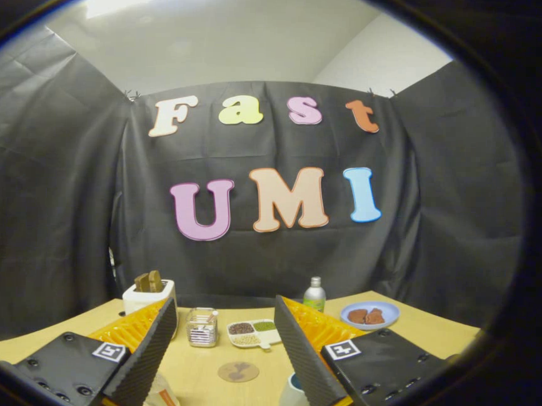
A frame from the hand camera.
What's the distance to the point at (177, 129) from the camera position? Measure in meters. A rough figure will do. Reply in plain English.
Answer:
The point at (177, 129) appears at a camera distance of 0.93 metres.
What is the true 3D distance from the point at (317, 232) to the point at (235, 74)? Measure in meters. A rough figure will do. Reply in plain English.
Answer:
The straight-line distance between the point at (317, 232) and the point at (235, 74) is 1.34 metres.
is the camera less than 0.43 metres away from the point at (364, 287)
Answer:
nope
Taking the point at (58, 183) as the reference, how far behind it is the point at (316, 113) in depth? Measure in meters. A rough figure will do. Reply in plain English.
Answer:
The point at (316, 113) is more remote from the camera than the point at (58, 183) by 0.60 metres.
Give me the range from the camera to the point at (70, 266). Measure in meters. A rough figure will do. Reply in plain English.
Answer:
The distance from the camera to the point at (70, 266) comes out to 0.43 metres.
Which is at less depth: the point at (317, 232) or the point at (235, 74)? Reply in plain English.
Answer:
Of the two, the point at (317, 232) and the point at (235, 74), the one nearest the camera is the point at (317, 232).
